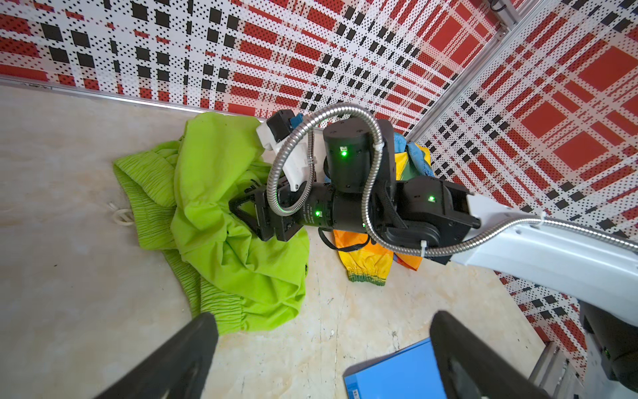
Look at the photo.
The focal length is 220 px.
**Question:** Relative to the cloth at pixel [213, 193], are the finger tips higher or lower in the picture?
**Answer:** In the picture, the finger tips appear lower than the cloth at pixel [213, 193].

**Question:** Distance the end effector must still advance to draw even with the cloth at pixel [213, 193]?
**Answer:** Moving straight along its axis, the tool tip reaches the level of the cloth at pixel [213, 193] after 18.4cm.

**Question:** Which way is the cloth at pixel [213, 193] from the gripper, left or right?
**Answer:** In the photo, the cloth at pixel [213, 193] is found to the left of the gripper.

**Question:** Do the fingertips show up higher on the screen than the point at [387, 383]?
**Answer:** Yes.

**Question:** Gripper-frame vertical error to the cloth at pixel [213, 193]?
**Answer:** The up/down move of the end effector in its own frame that lines it up with the cloth at pixel [213, 193] is 3.0cm down.

